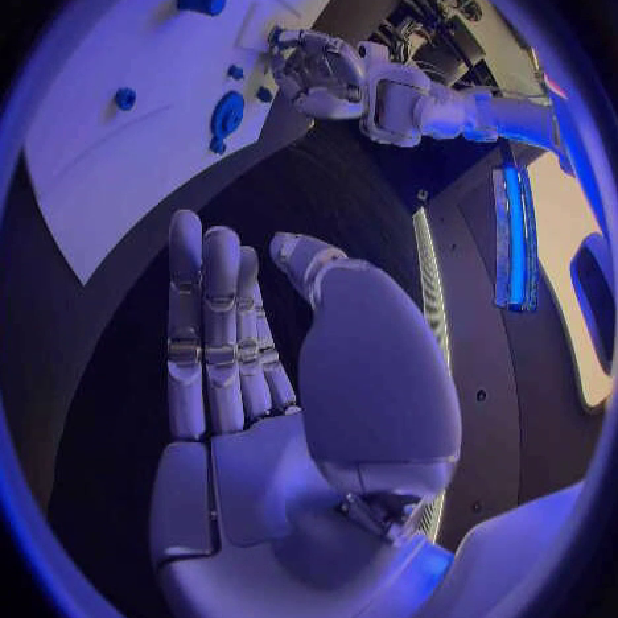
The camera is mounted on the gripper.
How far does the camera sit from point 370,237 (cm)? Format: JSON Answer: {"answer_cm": 141.5}
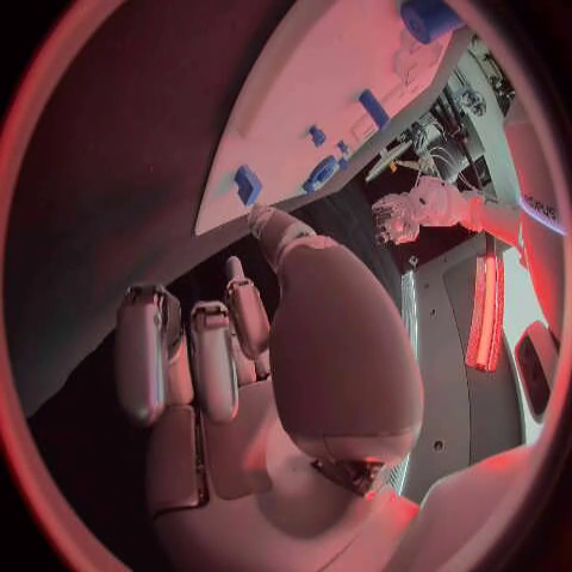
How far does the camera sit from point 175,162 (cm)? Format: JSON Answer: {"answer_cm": 8.1}
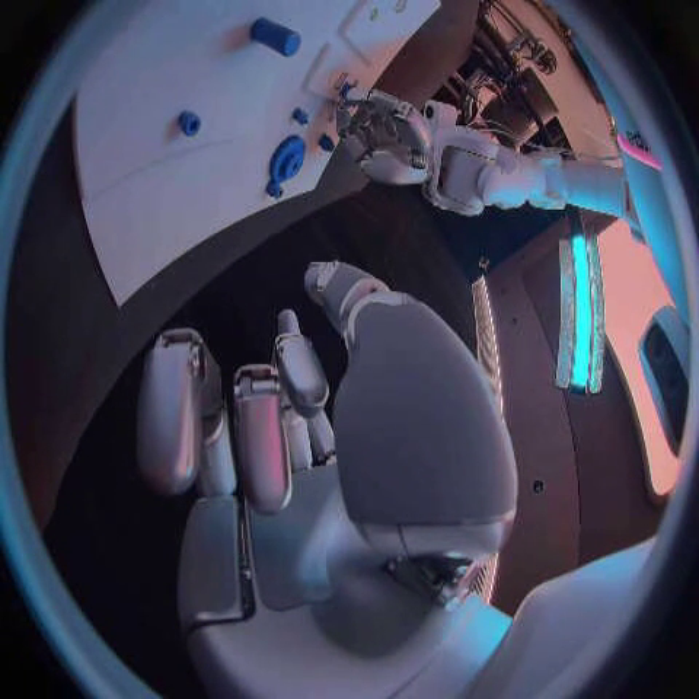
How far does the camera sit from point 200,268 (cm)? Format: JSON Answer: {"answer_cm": 23.0}
